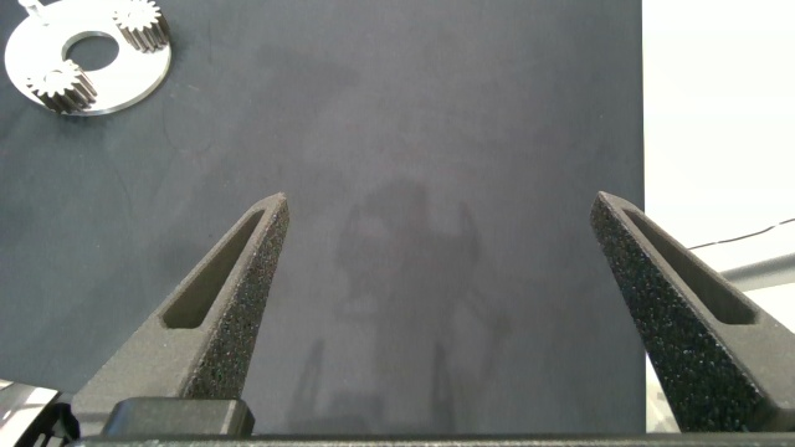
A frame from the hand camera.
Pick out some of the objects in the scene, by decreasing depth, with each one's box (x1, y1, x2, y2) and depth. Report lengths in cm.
silver metal ring plate: [5, 0, 171, 115]; 38.5 cm
silver metal gear: [26, 60, 97, 114]; 34.4 cm

